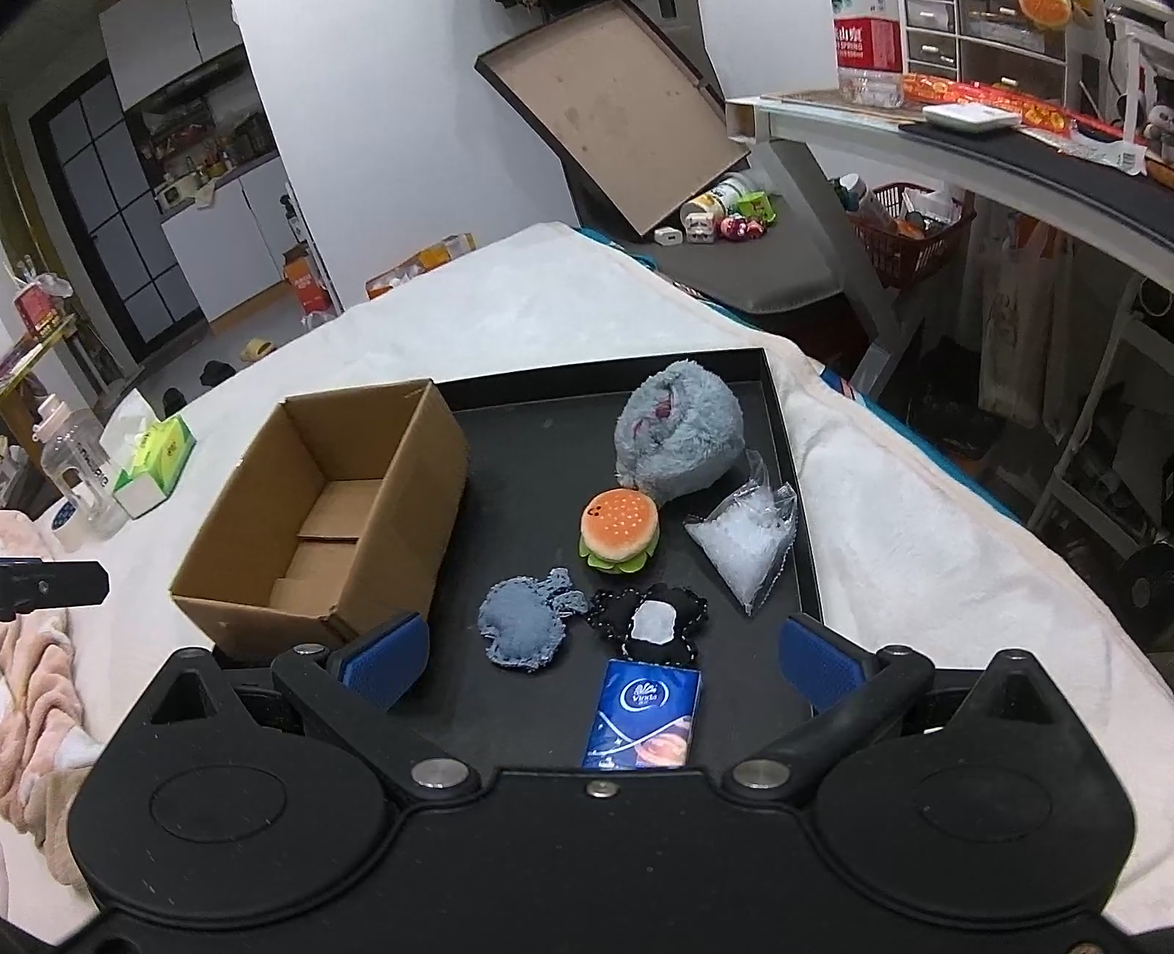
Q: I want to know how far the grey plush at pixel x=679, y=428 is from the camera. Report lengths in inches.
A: 13.6 in
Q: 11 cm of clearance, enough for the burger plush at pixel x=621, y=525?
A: yes
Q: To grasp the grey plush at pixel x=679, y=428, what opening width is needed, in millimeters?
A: 96 mm
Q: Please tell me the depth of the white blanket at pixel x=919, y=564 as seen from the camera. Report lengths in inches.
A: 12.2 in
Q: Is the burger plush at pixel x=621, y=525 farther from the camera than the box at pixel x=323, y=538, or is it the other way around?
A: the box
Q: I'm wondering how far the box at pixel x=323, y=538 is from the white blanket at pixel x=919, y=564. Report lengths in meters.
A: 0.449 m
